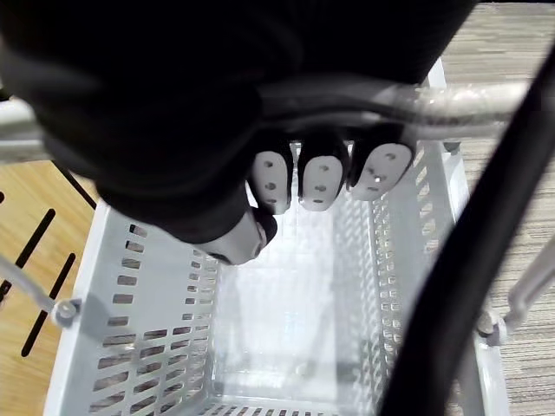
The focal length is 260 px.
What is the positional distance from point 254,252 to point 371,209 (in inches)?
11.41

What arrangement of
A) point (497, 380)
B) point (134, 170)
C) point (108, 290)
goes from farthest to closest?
point (108, 290)
point (497, 380)
point (134, 170)

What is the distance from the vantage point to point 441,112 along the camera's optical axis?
0.229ft

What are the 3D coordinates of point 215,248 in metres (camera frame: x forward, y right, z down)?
(0.093, -0.020, 0.011)

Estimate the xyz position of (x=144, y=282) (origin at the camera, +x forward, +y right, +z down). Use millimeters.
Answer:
(215, -104, 53)

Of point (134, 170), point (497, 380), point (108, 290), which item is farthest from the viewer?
point (108, 290)

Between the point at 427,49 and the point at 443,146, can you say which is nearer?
the point at 427,49

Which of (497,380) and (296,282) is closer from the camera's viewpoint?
(497,380)

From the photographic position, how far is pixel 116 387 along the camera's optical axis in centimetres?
18.6

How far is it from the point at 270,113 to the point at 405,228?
0.614 feet

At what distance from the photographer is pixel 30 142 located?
0.07 metres

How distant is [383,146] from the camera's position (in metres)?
0.08

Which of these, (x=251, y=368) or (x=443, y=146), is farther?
(x=251, y=368)

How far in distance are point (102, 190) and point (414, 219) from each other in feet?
0.67

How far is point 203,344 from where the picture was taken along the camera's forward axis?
12.39 inches

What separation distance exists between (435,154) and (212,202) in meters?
0.16

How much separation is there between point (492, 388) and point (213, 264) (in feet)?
0.92

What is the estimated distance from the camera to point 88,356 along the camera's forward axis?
16.2 centimetres

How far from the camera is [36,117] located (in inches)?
1.98

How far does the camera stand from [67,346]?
153 mm

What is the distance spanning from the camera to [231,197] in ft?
0.24

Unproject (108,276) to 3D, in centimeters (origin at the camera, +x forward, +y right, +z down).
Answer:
(17.9, -11.1, 4.0)

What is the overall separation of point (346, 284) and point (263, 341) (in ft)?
0.41
